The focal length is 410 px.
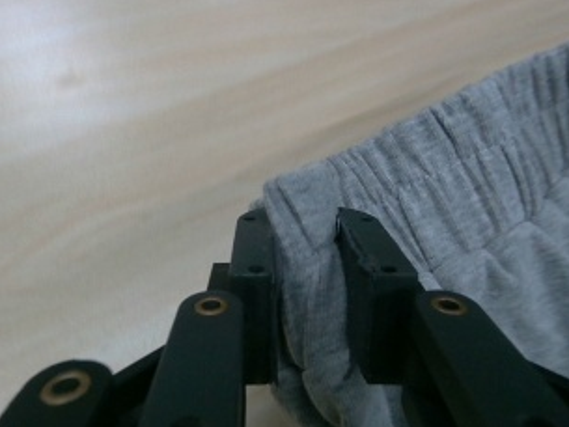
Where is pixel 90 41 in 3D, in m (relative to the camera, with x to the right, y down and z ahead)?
(-0.097, -0.086, 0.198)

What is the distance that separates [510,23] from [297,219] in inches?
9.49

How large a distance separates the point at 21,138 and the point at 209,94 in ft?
0.275

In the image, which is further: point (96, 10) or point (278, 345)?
point (96, 10)

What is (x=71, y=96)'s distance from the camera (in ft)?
0.594

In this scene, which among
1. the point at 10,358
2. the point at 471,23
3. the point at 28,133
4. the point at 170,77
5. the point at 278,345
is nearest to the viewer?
the point at 278,345

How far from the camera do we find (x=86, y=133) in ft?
0.567

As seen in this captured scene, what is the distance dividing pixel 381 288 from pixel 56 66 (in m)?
0.189

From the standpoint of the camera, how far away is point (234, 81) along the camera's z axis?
0.200 meters

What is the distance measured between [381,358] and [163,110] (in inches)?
5.91

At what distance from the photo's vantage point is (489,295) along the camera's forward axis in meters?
0.129

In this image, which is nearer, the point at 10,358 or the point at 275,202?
the point at 275,202

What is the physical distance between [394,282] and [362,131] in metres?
0.134

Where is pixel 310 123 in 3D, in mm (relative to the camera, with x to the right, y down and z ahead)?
(12, -43, 194)

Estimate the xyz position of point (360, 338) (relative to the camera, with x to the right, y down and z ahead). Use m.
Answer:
(0.015, 0.025, 0.082)

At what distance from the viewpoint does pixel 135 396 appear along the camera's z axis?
65mm

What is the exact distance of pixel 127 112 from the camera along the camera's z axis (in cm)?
18.1

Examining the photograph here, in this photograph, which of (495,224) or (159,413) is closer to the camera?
(159,413)

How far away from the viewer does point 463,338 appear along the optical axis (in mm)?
62

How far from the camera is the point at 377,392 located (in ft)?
0.290

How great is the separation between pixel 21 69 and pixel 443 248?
197 millimetres

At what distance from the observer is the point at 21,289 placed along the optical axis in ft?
0.455

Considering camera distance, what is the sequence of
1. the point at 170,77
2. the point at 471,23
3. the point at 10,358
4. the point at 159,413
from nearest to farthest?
the point at 159,413
the point at 10,358
the point at 170,77
the point at 471,23
